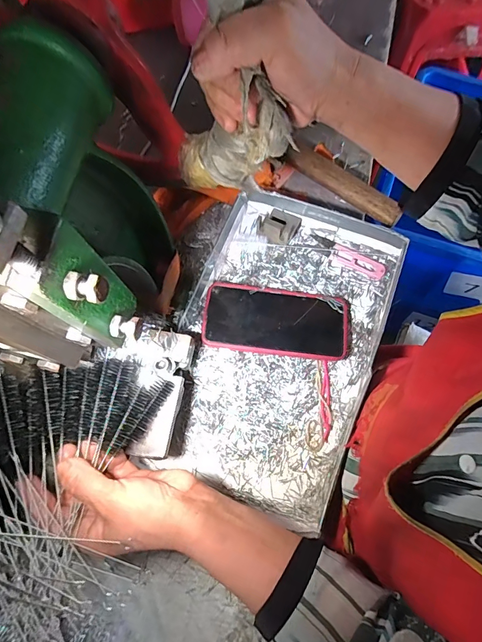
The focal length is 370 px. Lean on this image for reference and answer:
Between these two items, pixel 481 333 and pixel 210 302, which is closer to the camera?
pixel 481 333

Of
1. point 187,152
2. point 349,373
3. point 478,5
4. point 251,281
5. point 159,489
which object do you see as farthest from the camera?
point 478,5

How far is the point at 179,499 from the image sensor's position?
27.6 cm

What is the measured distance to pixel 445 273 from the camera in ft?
2.513

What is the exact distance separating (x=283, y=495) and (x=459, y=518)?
19.2 cm

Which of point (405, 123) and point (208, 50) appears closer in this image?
point (208, 50)

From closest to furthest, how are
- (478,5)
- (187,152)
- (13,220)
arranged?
1. (13,220)
2. (187,152)
3. (478,5)

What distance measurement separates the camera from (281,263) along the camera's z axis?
461 mm

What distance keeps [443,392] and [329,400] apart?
0.497ft

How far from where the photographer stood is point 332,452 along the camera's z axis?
1.253 ft

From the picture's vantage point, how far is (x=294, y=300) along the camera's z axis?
427 mm

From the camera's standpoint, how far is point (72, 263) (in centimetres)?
19.9

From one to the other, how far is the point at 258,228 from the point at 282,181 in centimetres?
8.9

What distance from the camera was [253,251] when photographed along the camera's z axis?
18.55 inches

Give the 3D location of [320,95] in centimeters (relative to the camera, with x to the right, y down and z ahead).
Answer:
(5.4, -14.5, 25.6)

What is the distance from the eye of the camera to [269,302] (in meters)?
0.423

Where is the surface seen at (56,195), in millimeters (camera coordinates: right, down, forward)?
(-106, -71, 239)

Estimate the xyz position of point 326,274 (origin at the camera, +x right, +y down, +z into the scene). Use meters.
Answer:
(0.107, -0.053, 0.454)

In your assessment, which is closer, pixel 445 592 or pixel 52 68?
pixel 445 592

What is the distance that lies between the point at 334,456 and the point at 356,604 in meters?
0.144

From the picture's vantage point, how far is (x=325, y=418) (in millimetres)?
391

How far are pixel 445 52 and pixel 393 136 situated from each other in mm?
907

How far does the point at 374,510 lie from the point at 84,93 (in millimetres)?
374
